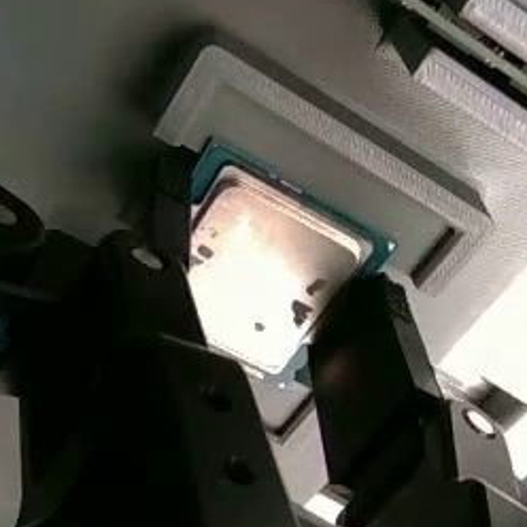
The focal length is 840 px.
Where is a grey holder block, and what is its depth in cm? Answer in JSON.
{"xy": [236, 98], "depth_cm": 13.5}
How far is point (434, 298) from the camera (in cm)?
16.3
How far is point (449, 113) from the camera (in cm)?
14.5
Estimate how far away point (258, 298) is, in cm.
15.2
